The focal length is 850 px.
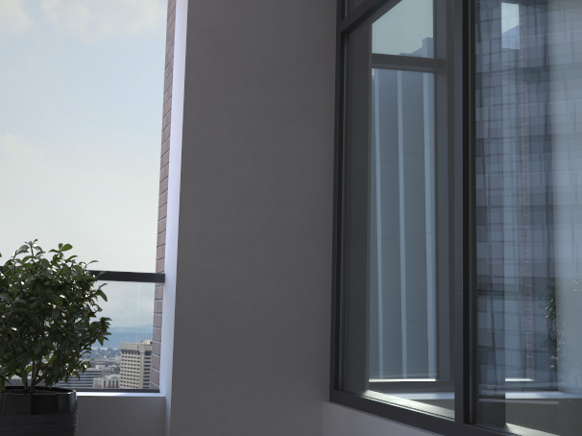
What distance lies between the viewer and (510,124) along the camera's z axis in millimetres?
2861

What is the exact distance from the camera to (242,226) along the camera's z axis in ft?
13.7

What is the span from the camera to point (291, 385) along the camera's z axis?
4.16 meters

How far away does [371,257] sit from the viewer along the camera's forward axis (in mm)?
3893

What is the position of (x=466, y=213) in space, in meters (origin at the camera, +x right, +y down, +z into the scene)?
(0.62, -0.02, 3.08)

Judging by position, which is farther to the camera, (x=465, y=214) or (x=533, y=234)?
(x=465, y=214)

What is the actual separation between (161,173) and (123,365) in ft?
3.53

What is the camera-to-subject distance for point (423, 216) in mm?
3428

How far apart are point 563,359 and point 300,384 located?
1.85m

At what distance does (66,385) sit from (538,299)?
2461 mm

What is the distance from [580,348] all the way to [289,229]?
6.52 ft

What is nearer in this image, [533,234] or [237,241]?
[533,234]

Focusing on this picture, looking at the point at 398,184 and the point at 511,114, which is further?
the point at 398,184

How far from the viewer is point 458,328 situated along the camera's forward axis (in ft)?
10.0

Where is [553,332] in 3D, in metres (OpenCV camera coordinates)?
(0.77, 0.34, 2.58)

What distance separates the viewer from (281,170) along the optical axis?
426 cm

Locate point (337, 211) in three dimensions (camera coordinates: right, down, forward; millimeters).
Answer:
(230, -32, 4267)

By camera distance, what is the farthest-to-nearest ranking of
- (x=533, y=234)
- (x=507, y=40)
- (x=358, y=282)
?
(x=358, y=282)
(x=507, y=40)
(x=533, y=234)

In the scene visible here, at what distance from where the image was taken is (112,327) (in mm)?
4262

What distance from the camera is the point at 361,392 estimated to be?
3.91 meters

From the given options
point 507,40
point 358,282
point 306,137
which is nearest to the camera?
point 507,40

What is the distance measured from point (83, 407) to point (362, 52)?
2.16 meters

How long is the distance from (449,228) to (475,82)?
0.54m
